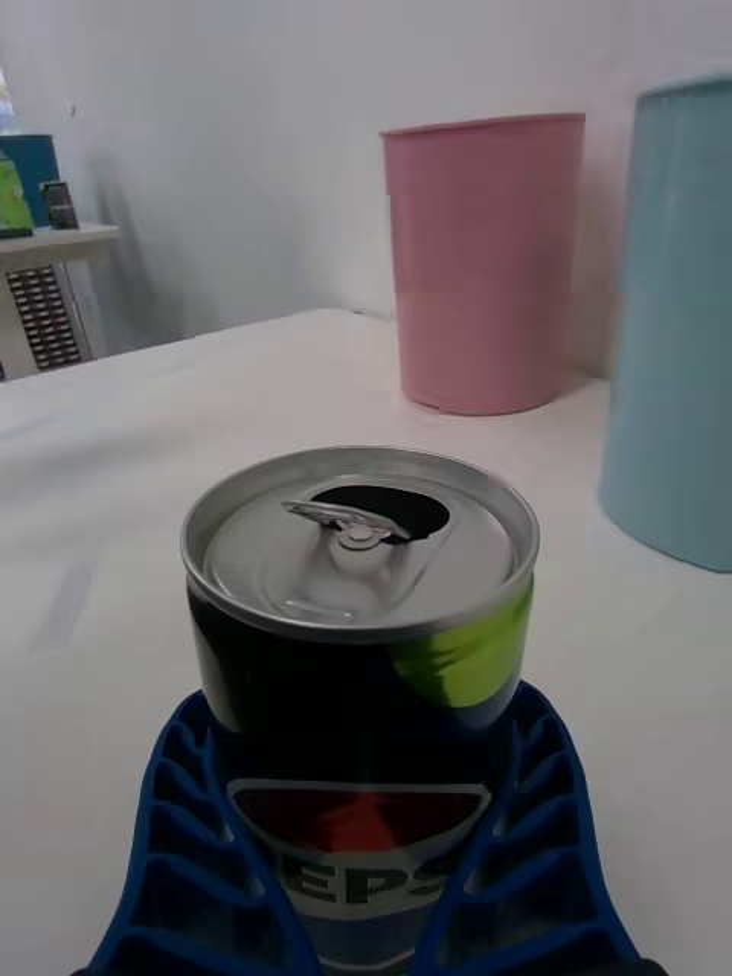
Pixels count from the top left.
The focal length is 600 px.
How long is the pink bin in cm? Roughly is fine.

Approximately 22 centimetres.

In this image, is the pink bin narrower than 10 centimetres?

No.

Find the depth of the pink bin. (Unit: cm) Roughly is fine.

Approximately 46 centimetres.

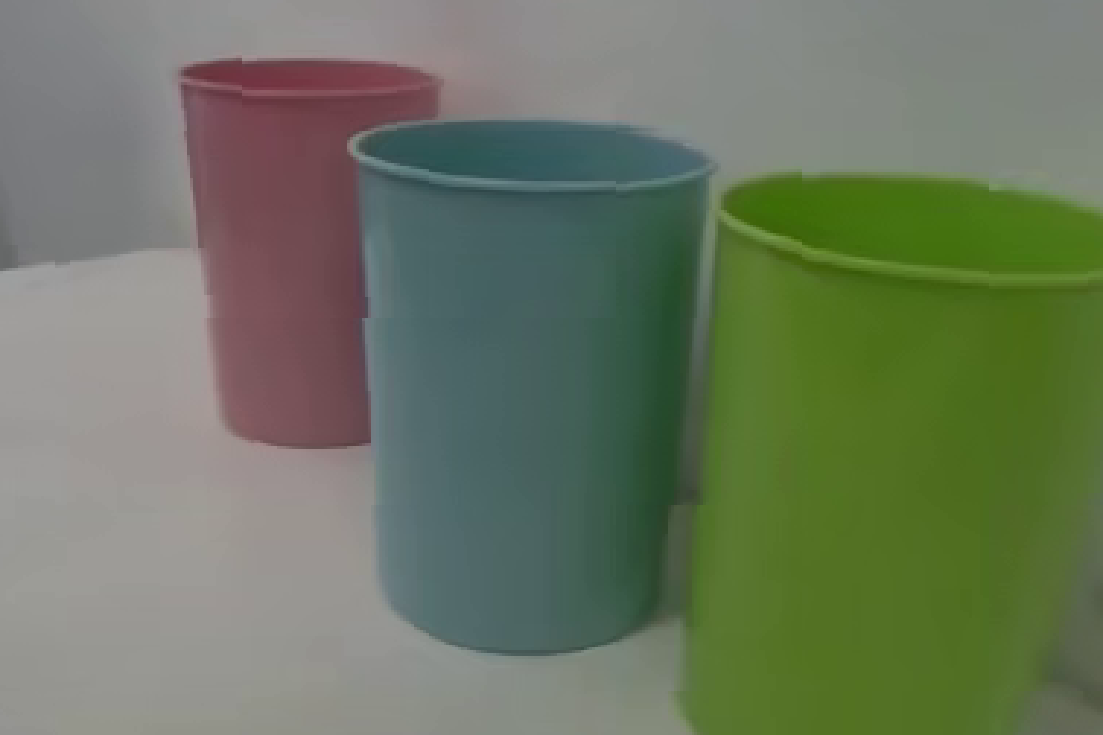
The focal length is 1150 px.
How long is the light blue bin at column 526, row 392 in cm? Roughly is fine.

Approximately 27 centimetres.

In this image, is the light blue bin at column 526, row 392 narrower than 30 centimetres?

Yes.

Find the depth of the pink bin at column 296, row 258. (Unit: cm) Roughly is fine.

Approximately 69 centimetres.

